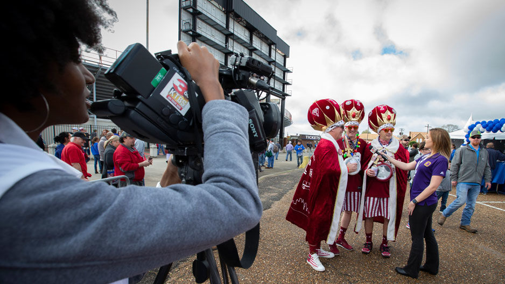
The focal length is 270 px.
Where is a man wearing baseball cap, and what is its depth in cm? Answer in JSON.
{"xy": [468, 179], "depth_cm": 451.2}
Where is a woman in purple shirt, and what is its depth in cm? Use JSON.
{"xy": [425, 201], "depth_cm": 284.3}
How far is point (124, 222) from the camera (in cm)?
88.8
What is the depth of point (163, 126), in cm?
127.0
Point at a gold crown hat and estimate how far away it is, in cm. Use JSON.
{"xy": [324, 114], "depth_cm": 335.4}
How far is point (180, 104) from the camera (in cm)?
127.8
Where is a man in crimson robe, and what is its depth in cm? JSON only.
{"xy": [321, 184], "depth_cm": 302.2}
